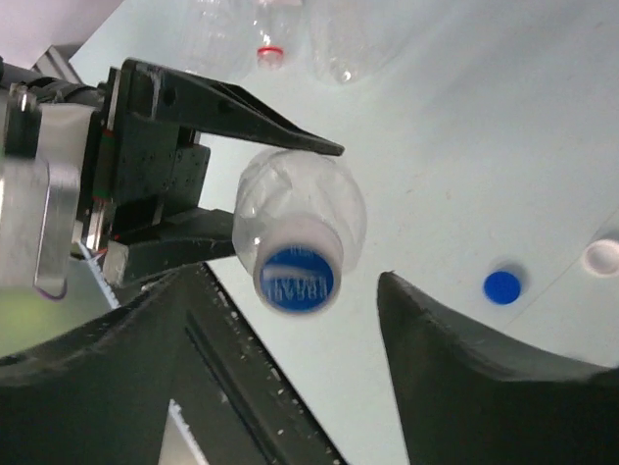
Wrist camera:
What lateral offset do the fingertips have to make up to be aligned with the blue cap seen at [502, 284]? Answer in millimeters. Just about 197mm to the right.
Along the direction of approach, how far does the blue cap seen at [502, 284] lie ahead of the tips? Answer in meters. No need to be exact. About 0.12m along the axis.
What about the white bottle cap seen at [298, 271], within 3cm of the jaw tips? Yes
